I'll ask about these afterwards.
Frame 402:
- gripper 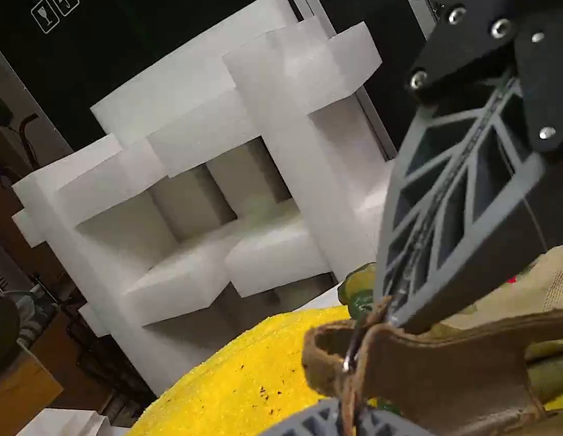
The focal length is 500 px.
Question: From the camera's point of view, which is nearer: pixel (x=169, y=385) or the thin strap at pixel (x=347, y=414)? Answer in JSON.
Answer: {"value": "thin strap at pixel (x=347, y=414)"}

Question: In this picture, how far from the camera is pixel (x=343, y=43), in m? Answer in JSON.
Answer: {"value_m": 0.873}

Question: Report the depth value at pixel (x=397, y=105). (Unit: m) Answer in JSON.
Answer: {"value_m": 1.119}

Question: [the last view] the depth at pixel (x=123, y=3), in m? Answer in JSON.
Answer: {"value_m": 1.199}

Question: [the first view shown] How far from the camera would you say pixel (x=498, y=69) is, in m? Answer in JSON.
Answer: {"value_m": 0.118}

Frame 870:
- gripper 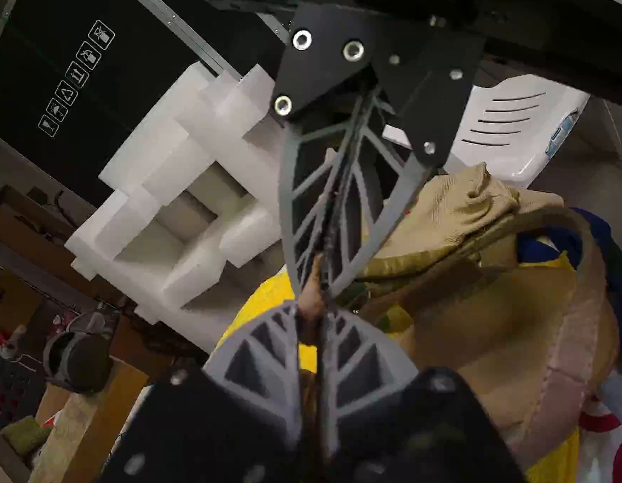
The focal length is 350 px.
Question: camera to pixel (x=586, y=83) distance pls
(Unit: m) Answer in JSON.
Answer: {"value_m": 0.079}

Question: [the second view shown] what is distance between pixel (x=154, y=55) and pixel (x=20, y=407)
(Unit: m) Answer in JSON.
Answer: {"value_m": 0.963}

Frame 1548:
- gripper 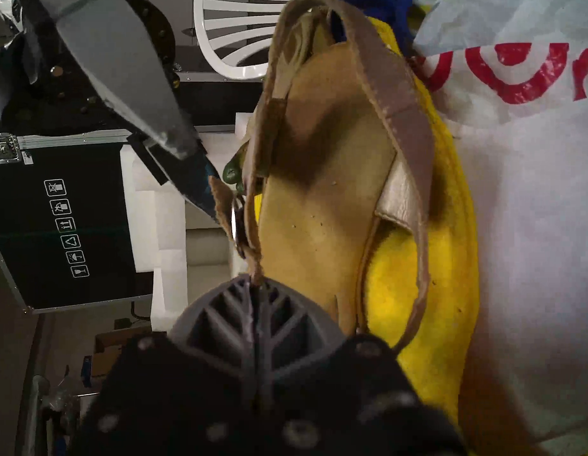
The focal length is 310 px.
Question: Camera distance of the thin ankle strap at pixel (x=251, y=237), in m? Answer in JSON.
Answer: {"value_m": 0.119}

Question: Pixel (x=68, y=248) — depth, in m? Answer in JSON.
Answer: {"value_m": 1.168}

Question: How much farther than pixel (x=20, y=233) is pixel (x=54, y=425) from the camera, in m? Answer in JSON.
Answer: {"value_m": 0.628}

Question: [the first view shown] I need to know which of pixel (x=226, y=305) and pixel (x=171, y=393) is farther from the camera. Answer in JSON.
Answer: {"value": "pixel (x=226, y=305)"}

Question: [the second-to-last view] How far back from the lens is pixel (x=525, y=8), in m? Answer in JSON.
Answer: {"value_m": 0.073}

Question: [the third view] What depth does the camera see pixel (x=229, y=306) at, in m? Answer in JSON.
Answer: {"value_m": 0.098}

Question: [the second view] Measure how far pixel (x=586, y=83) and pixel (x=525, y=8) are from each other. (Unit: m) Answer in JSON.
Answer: {"value_m": 0.027}

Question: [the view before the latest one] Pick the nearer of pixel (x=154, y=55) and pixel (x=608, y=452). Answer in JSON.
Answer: {"value": "pixel (x=608, y=452)"}

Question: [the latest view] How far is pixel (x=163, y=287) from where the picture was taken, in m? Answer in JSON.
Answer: {"value_m": 1.040}

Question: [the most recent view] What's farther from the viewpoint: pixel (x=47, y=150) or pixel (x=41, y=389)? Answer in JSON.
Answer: {"value": "pixel (x=41, y=389)"}

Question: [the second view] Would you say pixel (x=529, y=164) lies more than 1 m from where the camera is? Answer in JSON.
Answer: {"value": false}

